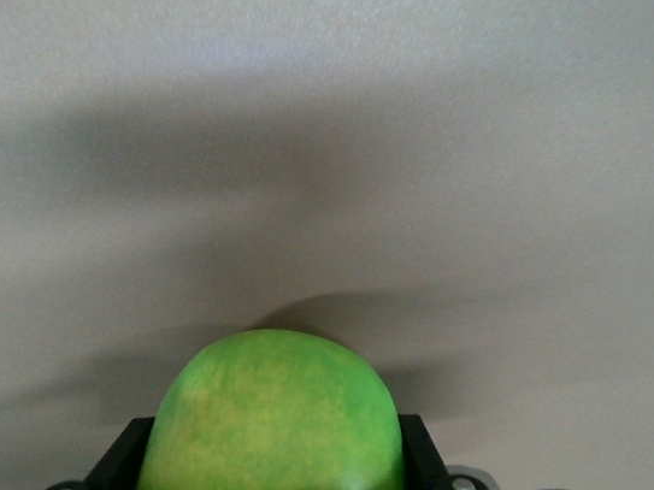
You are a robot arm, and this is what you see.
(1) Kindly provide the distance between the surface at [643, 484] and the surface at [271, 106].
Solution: around 220 millimeters
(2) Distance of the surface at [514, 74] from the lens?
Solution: around 131 millimeters
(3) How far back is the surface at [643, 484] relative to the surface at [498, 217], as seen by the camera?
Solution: around 54 millimeters
